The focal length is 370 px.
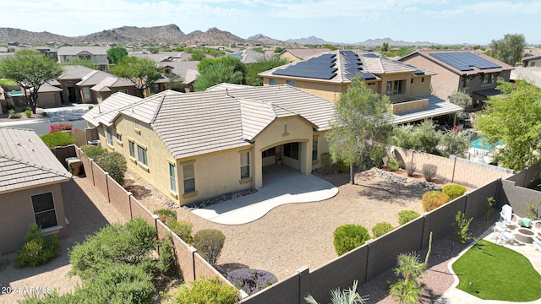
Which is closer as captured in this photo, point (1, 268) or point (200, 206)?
point (1, 268)

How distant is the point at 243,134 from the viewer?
21438mm

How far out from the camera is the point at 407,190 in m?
21.7

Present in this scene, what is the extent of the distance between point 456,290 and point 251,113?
14.7 m

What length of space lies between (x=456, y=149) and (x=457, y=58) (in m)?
29.4

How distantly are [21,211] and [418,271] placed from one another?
49.4 feet

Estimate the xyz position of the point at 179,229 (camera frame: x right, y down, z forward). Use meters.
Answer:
(-3.43, 2.92, 13.93)

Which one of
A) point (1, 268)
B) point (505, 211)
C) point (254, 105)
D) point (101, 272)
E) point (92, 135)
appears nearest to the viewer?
point (101, 272)

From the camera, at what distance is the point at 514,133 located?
20.1 metres

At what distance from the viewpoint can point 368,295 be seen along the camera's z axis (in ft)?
38.5

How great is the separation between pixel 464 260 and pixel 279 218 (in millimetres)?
8047

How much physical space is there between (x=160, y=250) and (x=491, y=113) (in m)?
20.2

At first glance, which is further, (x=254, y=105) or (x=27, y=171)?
(x=254, y=105)

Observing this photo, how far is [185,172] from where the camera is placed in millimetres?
19266

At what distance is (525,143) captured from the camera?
2003cm

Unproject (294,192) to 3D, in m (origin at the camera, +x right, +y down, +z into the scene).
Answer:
(1.38, 2.35, 21.14)

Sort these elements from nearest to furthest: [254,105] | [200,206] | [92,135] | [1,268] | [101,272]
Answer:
[101,272]
[1,268]
[200,206]
[254,105]
[92,135]

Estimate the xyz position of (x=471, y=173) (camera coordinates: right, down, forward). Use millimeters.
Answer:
(11655, 1251, 21406)

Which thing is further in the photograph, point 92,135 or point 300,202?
point 92,135

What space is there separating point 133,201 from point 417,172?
57.7 ft

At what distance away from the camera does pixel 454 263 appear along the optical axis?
45.0ft

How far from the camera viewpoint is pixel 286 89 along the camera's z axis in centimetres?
2884

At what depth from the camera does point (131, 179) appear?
23.6m
